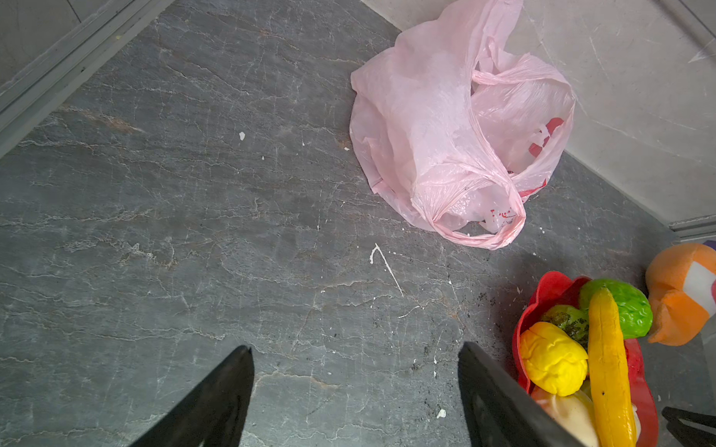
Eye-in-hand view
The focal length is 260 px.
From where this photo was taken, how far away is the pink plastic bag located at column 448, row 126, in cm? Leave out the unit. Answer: 25.1
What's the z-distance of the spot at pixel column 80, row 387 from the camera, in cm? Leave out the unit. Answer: 20.4
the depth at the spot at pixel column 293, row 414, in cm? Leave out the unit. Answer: 25.1
